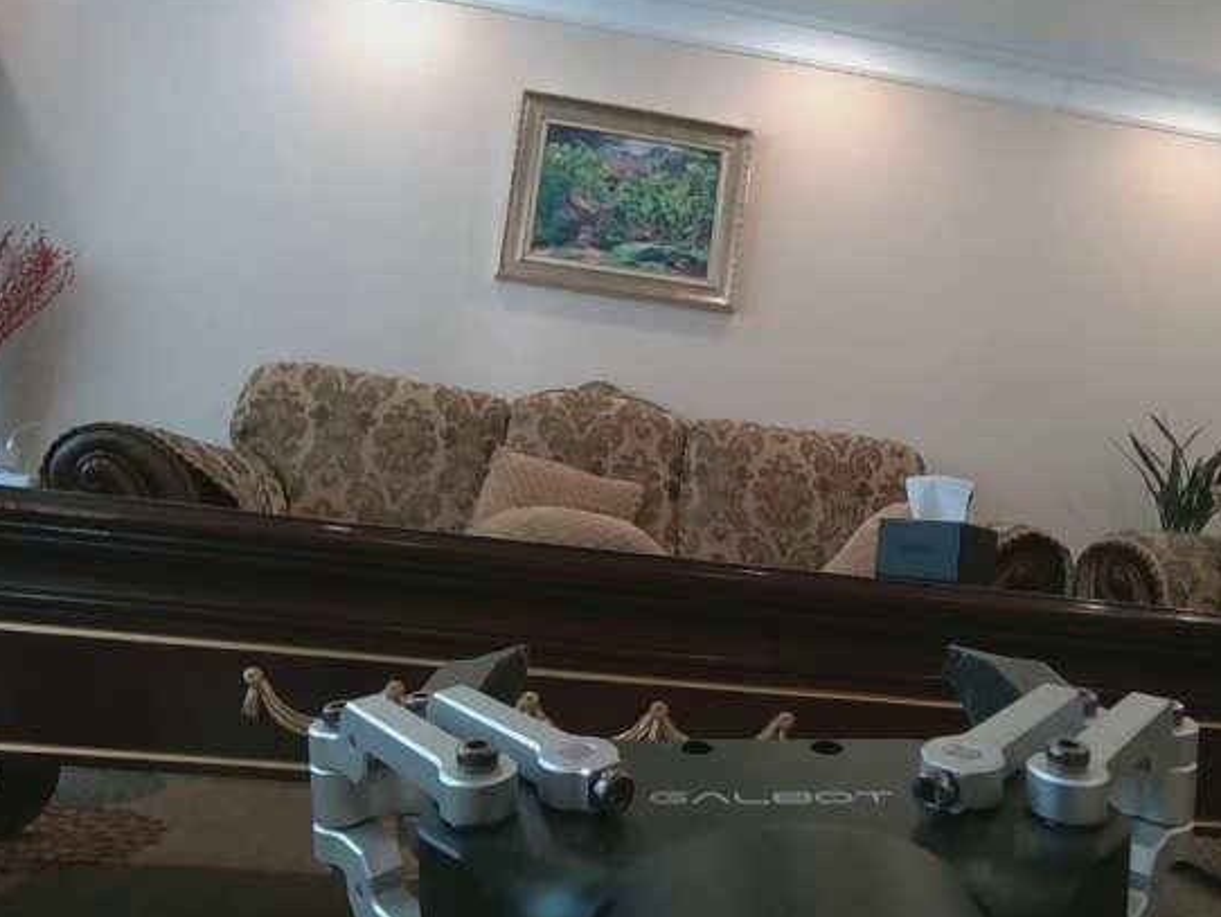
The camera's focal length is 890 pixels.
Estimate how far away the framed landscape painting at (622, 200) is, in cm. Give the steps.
True size ~ 78.4 cm
Edges: (511, 184), (741, 217)
Size in pixels = sqrt((741 - 511)**2 + (217 - 184)**2) = 232 px
Distance from the camera = focal length * true size / size in pixels = 890 * 78.4 / 232 = 300.8 cm
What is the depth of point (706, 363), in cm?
298.8
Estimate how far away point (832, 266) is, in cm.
308.2
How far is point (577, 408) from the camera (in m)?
2.660
